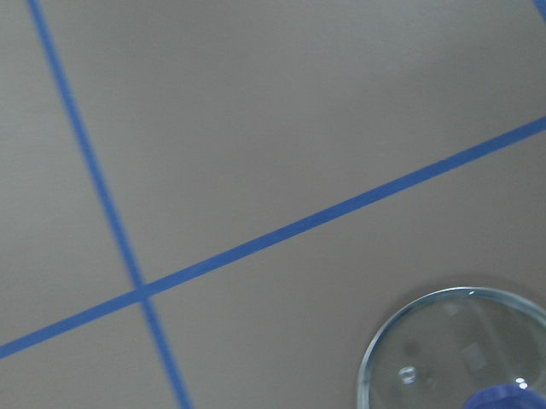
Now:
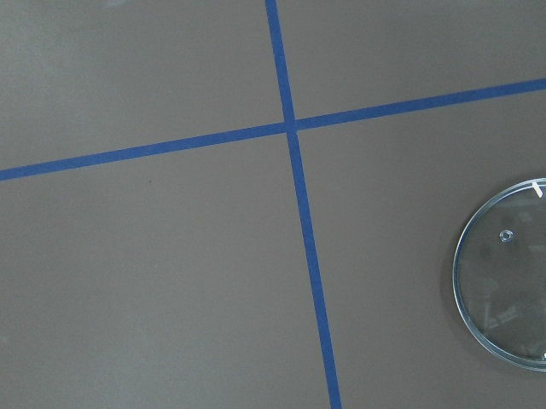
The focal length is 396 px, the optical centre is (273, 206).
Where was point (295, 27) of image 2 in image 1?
[128, 185]
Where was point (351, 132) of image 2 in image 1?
[211, 284]
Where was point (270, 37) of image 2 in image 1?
[104, 201]
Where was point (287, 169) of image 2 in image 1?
[148, 344]
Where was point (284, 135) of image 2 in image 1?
[137, 304]
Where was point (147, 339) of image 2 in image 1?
out of view
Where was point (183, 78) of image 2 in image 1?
[19, 266]
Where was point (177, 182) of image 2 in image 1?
[30, 386]
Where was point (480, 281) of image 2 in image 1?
out of view
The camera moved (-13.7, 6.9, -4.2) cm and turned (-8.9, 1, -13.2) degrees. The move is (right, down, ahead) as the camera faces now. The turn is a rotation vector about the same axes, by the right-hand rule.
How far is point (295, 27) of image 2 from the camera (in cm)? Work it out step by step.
Match in image 1: (128, 185)
Lens distortion: small
With the camera's turn undone = (128, 185) rotated by (8.9, -1, 13.2) degrees = (132, 88)
Shift in x = 132 - 295 = -163 px
Pixels from centre = 132 - 273 = -141 px
Depth = (focal length * move right - pixels from centre * move ahead) / shift = (396 * (-13.7) - (-141) * (-4.2)) / (-163) = (-5425.2 - 592.2) / (-163) = -6017.4 / (-163) = 36.9 cm
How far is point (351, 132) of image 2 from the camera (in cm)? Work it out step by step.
Match in image 1: (211, 284)
Lens distortion: small
With the camera's turn undone = (211, 284) rotated by (8.9, -1, 13.2) degrees = (196, 205)
Shift in x = 196 - 351 = -155 px
Pixels from centre = 196 - 273 = -77 px
Depth = (focal length * move right - pixels from centre * move ahead) / shift = (396 * (-13.7) - (-77) * (-4.2)) / (-155) = (-5425.2 - 323.4) / (-155) = -5748.6 / (-155) = 37.1 cm
